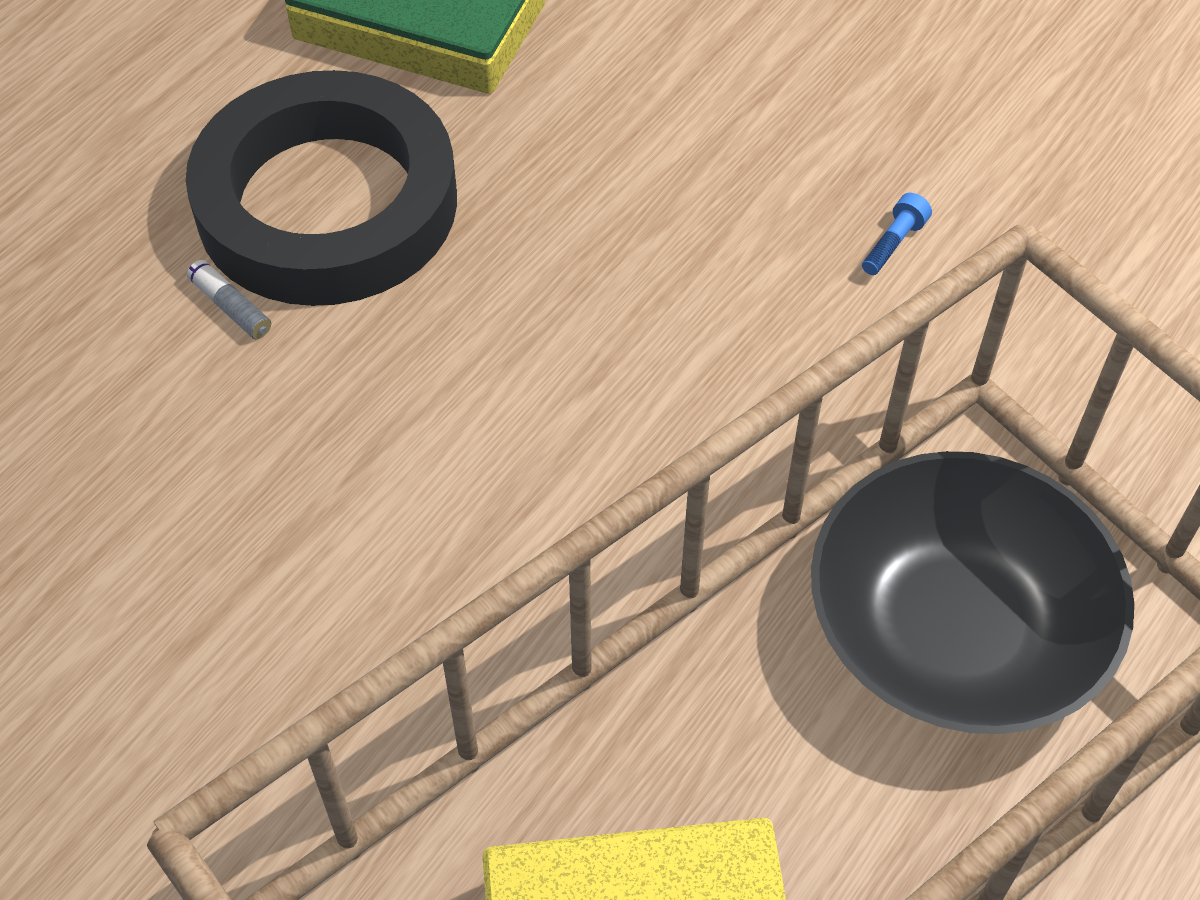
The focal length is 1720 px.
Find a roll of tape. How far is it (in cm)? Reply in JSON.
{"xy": [336, 254], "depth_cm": 70.5}
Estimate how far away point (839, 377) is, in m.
0.577
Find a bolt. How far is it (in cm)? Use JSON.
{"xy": [905, 220], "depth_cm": 73.1}
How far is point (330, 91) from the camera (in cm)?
75.6
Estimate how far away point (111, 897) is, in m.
0.582
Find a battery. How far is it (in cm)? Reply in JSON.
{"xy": [229, 299], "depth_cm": 71.0}
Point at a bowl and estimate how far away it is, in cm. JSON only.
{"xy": [972, 592], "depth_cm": 64.1}
